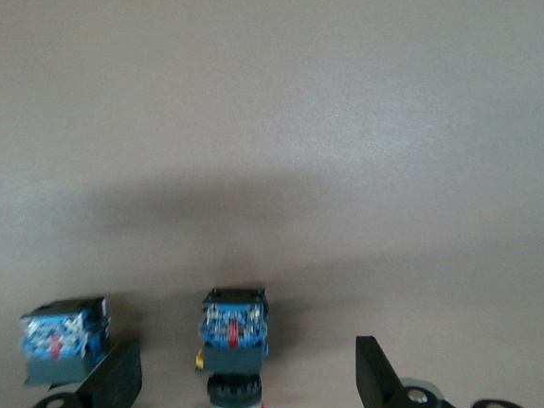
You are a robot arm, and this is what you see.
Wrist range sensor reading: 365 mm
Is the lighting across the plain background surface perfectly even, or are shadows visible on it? Soft shadows are visible
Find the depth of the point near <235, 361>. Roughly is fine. 193 millimetres
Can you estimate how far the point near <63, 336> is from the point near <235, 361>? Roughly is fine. 96 millimetres
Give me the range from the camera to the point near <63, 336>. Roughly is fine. 199 millimetres
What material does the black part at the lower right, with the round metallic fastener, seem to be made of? Black plastic or painted metal
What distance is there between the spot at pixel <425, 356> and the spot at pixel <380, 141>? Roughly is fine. 134 millimetres
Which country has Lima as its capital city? Peru
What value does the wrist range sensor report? 365 mm
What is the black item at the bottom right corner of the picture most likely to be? Part of the gripper
